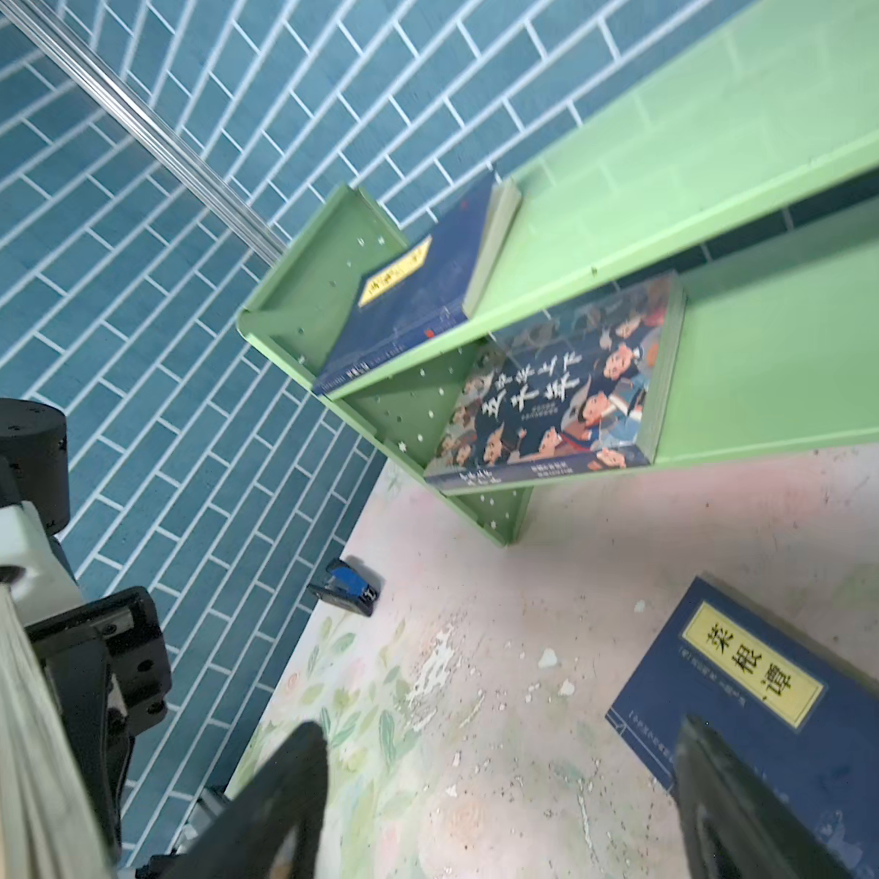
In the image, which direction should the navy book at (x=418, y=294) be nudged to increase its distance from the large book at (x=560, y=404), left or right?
left
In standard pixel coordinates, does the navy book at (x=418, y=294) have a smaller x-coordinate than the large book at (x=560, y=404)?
yes
